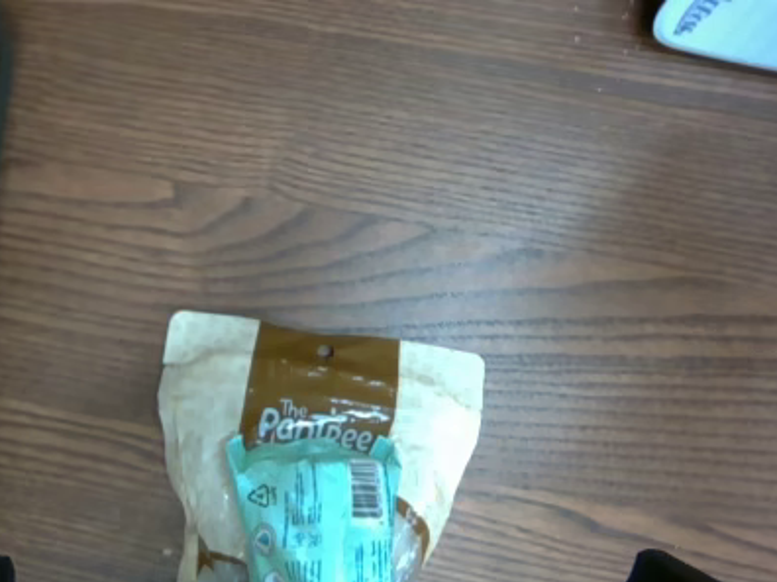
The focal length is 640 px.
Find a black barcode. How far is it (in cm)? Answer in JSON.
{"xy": [367, 469], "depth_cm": 27.6}
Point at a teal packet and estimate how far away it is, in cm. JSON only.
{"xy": [314, 486], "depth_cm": 26.7}
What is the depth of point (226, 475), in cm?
27.8
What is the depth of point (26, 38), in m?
0.322
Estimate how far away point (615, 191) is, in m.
0.315
